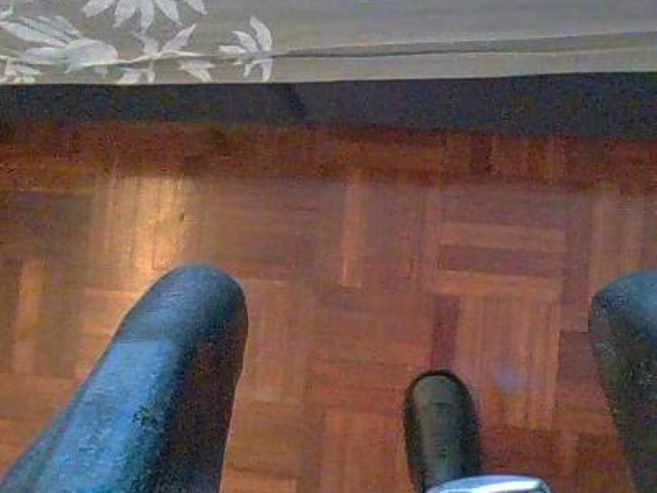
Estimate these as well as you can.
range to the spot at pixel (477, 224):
687 mm
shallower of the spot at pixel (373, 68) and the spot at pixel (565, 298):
the spot at pixel (373, 68)
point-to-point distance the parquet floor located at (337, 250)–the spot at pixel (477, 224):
153 mm
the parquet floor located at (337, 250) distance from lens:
708 mm
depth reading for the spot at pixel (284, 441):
695 mm
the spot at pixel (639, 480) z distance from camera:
89 mm
